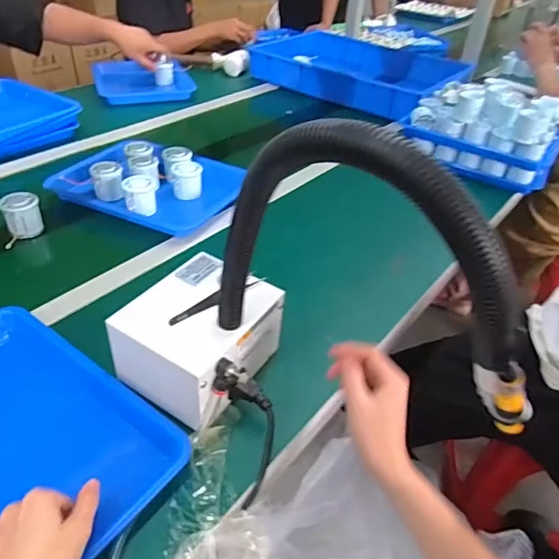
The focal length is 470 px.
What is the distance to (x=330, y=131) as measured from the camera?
30.9 cm

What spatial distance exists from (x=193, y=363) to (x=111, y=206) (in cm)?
45.0

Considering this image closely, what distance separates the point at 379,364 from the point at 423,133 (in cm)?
75.1

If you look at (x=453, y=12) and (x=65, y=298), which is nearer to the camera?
(x=65, y=298)

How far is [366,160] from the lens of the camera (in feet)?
0.985

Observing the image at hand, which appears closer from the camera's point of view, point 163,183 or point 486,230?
point 486,230

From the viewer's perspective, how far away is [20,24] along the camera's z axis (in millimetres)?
1278

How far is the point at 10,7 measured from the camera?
125.2cm

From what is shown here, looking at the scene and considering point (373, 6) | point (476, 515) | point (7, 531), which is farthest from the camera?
point (373, 6)

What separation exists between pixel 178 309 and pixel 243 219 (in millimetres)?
145

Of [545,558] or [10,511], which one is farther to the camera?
[545,558]

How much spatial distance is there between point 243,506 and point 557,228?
1.255 metres

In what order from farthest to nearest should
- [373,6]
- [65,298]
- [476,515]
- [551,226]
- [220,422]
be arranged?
1. [373,6]
2. [551,226]
3. [476,515]
4. [65,298]
5. [220,422]

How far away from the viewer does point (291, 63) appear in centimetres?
138.3

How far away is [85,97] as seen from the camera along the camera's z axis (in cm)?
126.8

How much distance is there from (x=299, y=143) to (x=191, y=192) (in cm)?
58.8

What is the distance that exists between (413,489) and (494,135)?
0.826 meters

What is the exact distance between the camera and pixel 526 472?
1.005 meters

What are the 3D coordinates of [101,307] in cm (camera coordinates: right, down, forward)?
(-26.4, 4.1, 69.3)

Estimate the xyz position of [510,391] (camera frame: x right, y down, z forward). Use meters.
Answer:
(0.164, 0.080, 0.332)

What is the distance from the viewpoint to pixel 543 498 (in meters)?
1.172

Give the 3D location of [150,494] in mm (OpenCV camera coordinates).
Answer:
(-121, 202, 439)

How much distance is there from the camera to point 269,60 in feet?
4.630
